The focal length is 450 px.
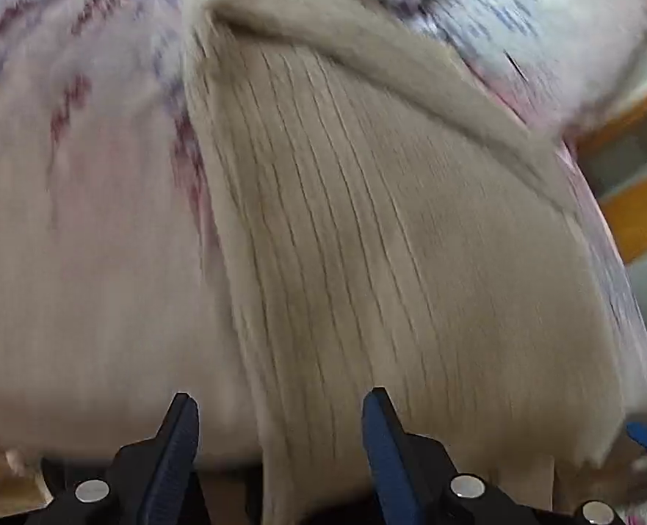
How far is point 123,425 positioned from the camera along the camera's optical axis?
11.3 centimetres

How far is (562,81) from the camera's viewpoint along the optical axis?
1.828 ft

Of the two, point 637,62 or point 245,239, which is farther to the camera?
point 637,62

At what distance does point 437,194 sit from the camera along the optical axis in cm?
29.0

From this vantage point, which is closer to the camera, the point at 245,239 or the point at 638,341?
the point at 245,239

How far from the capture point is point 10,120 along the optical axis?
135 mm

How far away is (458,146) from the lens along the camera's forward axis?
1.199 feet

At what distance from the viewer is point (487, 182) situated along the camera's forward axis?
0.37m

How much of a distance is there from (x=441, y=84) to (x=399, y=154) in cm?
14.4

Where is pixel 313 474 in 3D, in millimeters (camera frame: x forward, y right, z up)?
(148, -3, -75)

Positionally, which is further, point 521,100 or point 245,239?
point 521,100

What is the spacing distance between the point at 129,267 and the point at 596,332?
45.6 cm

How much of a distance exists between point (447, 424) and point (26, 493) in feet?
2.04

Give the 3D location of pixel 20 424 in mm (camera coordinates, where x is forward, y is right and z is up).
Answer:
(94, -79, -42)

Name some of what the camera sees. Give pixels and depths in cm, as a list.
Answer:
- small sweater (403, 252): 23.1 cm

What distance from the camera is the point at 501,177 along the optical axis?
1.336ft

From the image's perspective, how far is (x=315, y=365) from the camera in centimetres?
16.3

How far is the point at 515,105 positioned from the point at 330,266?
1.793ft
